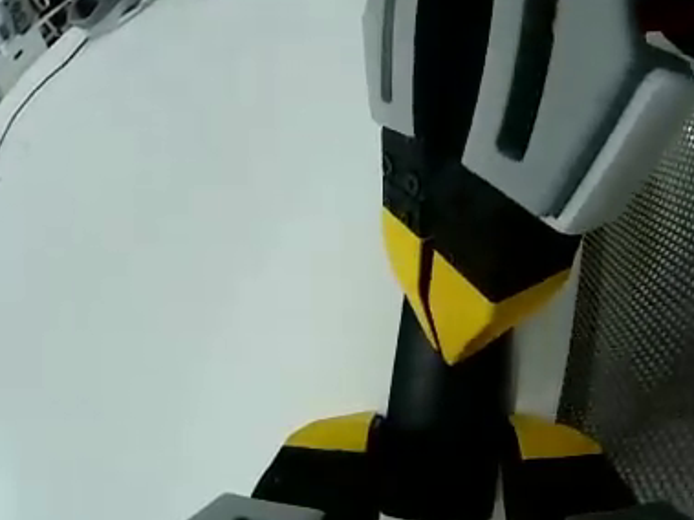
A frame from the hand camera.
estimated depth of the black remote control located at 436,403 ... 11.1 cm
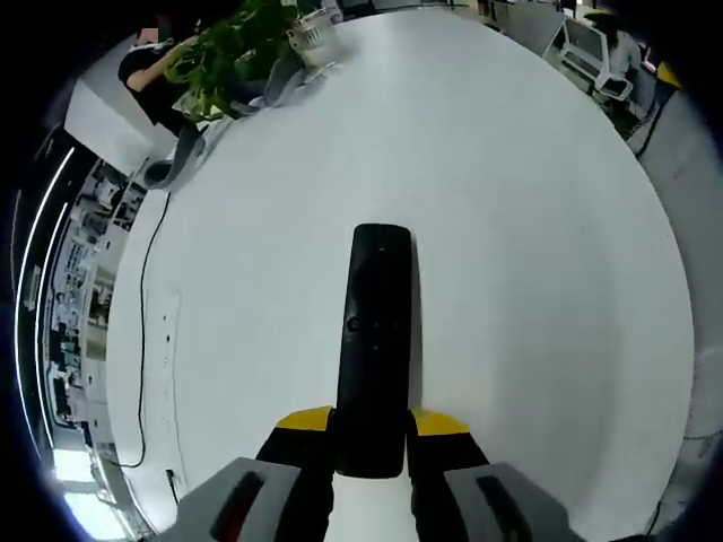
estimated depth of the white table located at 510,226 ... 14.2 cm
